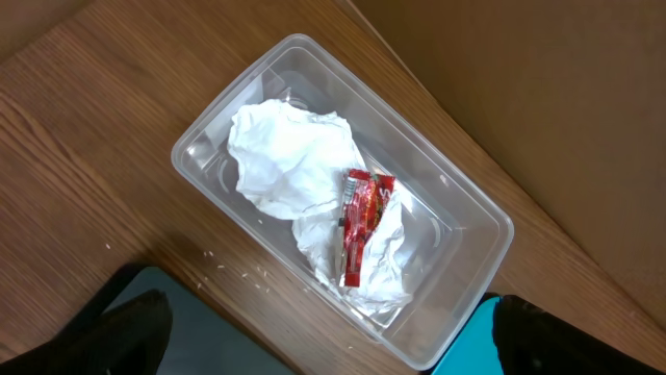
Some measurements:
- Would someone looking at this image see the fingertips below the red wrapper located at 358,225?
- Yes
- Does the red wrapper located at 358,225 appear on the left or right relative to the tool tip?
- Right
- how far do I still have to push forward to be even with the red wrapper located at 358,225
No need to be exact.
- 10in
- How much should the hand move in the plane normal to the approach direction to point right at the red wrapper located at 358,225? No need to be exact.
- Right 1in and down 5in
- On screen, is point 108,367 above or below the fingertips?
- Below
